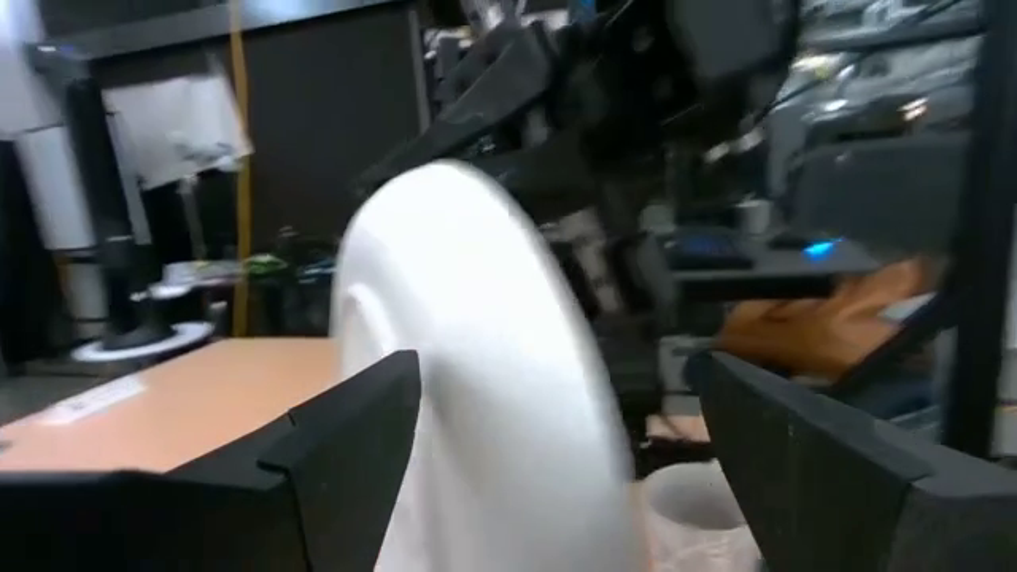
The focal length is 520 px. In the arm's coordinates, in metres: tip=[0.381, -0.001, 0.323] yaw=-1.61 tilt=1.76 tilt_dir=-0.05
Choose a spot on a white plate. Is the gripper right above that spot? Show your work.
White plate: pixel (479, 366)
Going straight down, the gripper lands at: (560, 379)
Offset right in the picture ~ -0.017 m
Offset up in the picture ~ 0.006 m
Picture right, in the arm's axes = (cos(yaw), sin(yaw)) = (cos(-1.61), sin(-1.61)) = (-0.039, -0.999)
Picture up, in the arm's axes = (-sin(yaw), cos(yaw)) = (0.999, -0.039)
Move = offset right * picture right + offset up * picture up = -0.017 * (-0.039, -0.999) + 0.006 * (0.999, -0.039) = (0.007, 0.017) m
Target = tip + move = (0.381, -0.001) + (0.007, 0.017) = (0.388, 0.016) m
Length of the move = sqrt(0.007**2 + 0.017**2) = 0.018 m
Lined up (within 0.02 m)? 0.018 < 0.02, so yes
